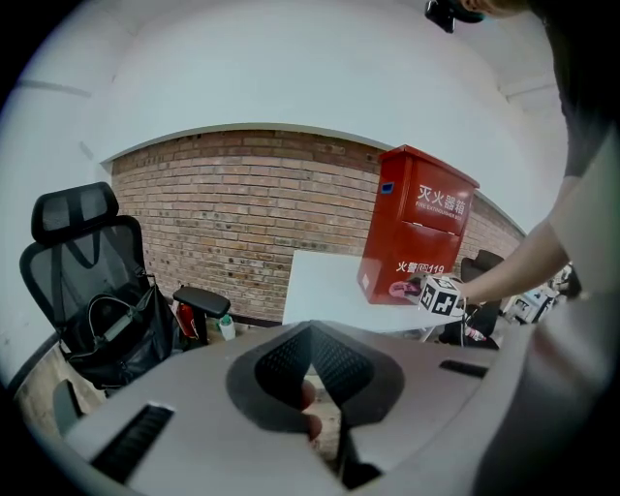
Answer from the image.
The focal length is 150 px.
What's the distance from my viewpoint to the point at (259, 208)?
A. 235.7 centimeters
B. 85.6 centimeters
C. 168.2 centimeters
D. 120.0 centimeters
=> B
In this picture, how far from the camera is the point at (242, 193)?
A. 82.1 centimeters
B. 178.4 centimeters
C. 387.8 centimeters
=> A
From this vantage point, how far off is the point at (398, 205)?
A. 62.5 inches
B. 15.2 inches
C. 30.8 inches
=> B
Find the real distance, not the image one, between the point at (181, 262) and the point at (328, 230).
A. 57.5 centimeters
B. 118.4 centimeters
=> B
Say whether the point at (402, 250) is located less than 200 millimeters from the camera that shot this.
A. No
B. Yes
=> A
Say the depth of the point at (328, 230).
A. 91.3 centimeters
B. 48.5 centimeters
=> A
